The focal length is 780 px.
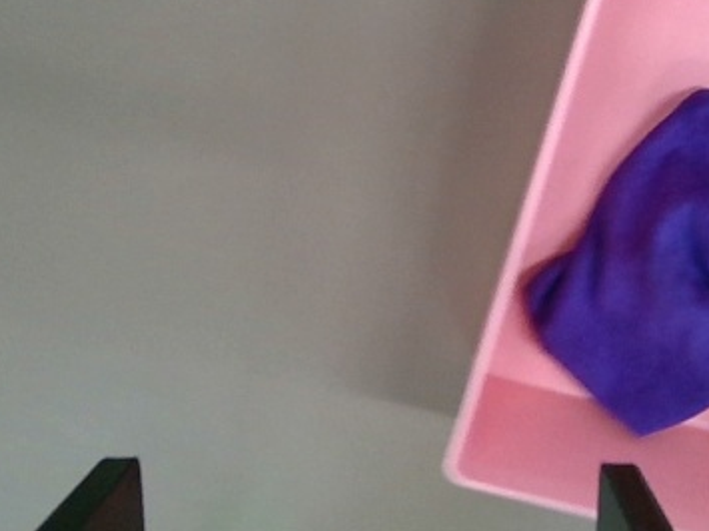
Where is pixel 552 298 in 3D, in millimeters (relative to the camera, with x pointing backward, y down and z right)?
(-501, 21, 130)

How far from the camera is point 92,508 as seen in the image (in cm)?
13.7

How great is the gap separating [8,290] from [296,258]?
8.74 inches

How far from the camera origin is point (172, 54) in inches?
18.70

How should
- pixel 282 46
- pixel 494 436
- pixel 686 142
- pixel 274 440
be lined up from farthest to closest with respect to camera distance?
1. pixel 274 440
2. pixel 494 436
3. pixel 282 46
4. pixel 686 142

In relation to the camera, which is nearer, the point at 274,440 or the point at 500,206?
the point at 500,206

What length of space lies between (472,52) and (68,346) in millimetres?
376

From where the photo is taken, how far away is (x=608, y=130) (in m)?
0.445

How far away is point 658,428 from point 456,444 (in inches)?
5.59

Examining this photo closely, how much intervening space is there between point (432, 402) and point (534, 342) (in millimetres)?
92

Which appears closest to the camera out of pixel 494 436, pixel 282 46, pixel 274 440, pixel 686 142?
pixel 686 142

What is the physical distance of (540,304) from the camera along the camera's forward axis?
50.5 cm

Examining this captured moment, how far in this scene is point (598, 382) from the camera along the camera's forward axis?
505mm

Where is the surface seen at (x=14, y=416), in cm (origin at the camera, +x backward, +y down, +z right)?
(-65.6, 11.9, -26.9)

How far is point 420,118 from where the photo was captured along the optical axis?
0.465 metres

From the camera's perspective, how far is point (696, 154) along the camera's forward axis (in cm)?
42.4

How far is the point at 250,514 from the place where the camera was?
0.663m

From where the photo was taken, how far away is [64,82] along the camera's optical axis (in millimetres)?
499

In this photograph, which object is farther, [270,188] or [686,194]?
[270,188]

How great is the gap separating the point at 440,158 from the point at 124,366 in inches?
11.68

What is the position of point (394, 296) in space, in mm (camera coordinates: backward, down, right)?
(-533, 20, 28)

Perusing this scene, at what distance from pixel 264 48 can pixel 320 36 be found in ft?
0.117
